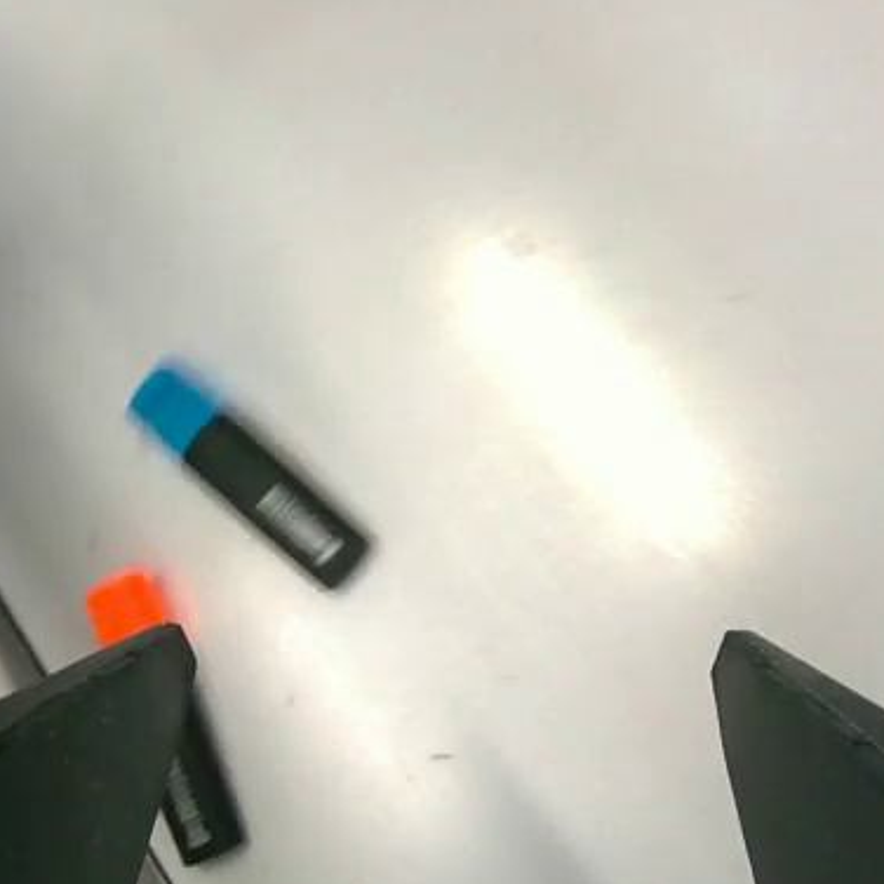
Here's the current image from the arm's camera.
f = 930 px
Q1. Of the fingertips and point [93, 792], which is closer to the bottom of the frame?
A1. point [93, 792]

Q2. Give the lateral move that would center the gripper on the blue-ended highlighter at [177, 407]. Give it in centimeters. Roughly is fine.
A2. 11 to the left

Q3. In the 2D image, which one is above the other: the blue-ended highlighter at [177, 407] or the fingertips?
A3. the blue-ended highlighter at [177, 407]

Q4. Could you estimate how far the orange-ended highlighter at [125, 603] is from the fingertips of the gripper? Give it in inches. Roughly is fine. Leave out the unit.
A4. 9

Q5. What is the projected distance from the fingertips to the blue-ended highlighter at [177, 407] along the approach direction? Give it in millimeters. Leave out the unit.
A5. 171

